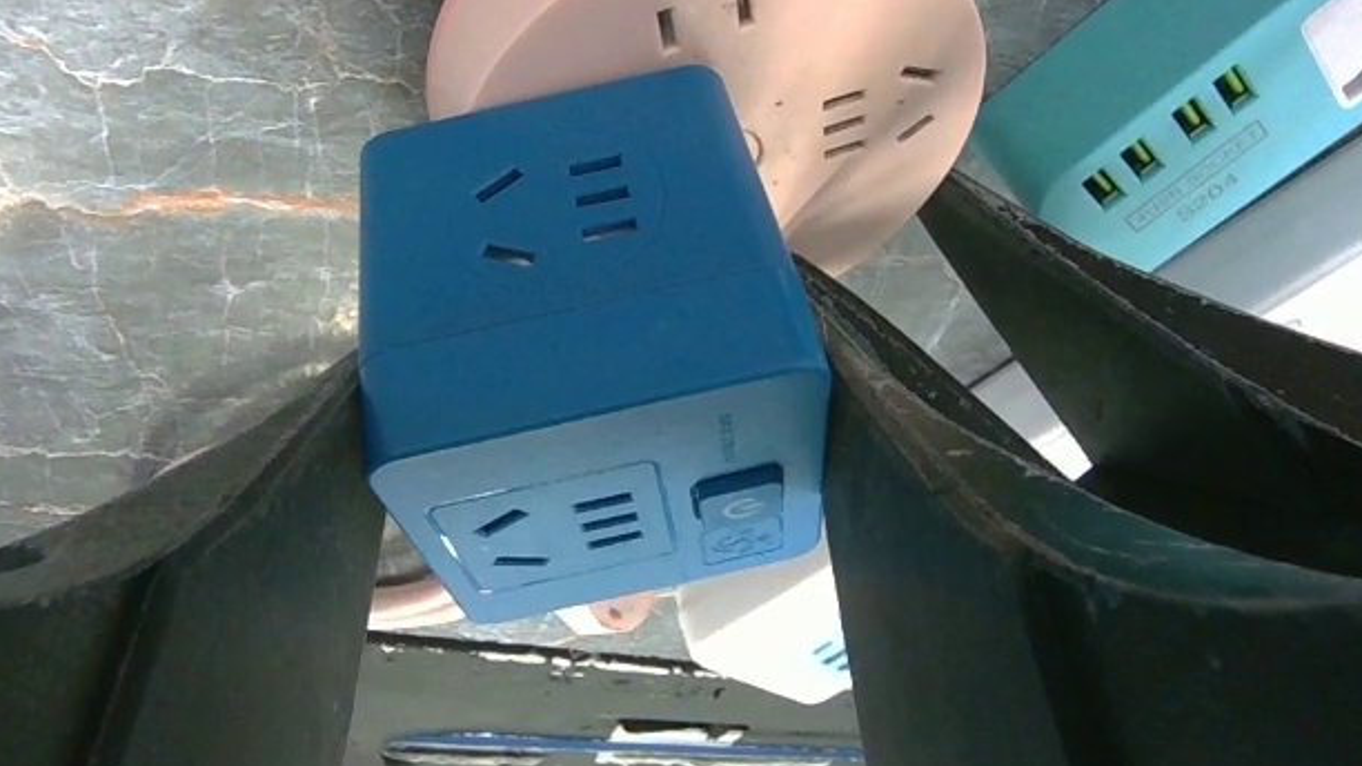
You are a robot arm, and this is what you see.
If the camera photo were rotated 360 degrees, which side of the teal power strip would the round pink socket appear on: right or left?
=> left
Using pixel coordinates with the origin at the top-left corner, does the cube @ 581,335 have a smaller x value than the teal power strip?
=> yes
Pulled directly away from the camera, would the teal power strip lead the way ahead of the cube @ 581,335?
=> yes
Suppose we store range-from-camera for the cube @ 581,335 and the teal power strip. Which gets the minimum of the two ranges, the teal power strip or the cube @ 581,335?
=> the cube
